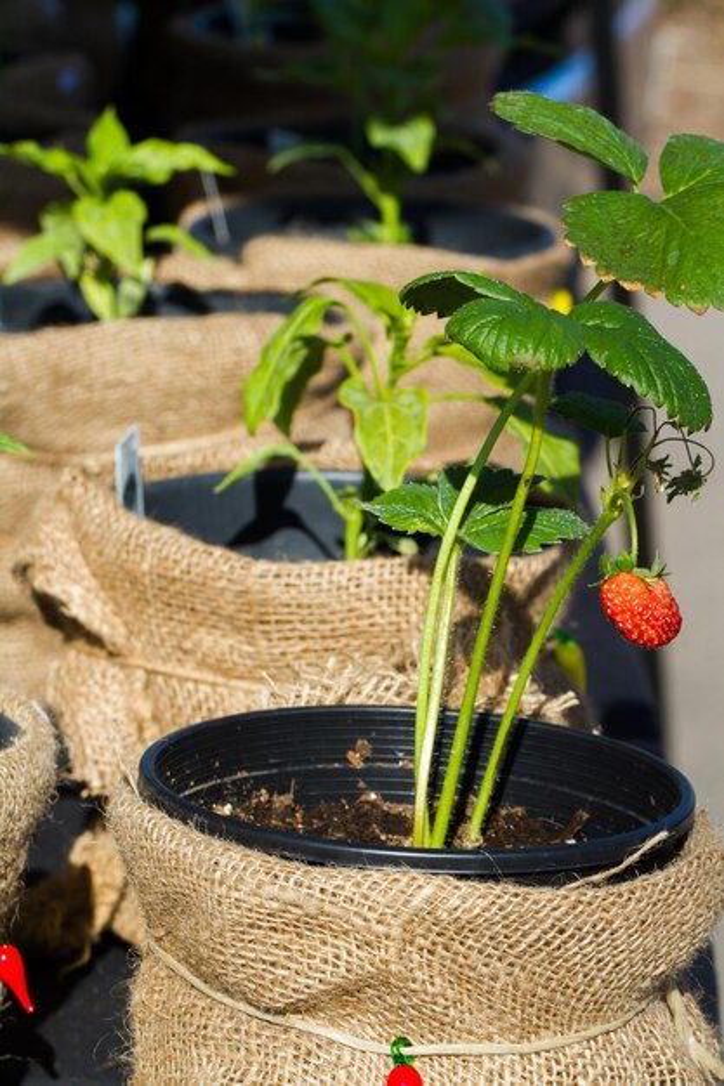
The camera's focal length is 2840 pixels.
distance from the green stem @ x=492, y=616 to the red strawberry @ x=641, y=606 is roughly forty-nine millimetres
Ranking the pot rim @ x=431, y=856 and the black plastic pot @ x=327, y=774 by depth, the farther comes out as the black plastic pot.
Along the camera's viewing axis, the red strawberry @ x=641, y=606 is eight hundred sixty-three millimetres out.
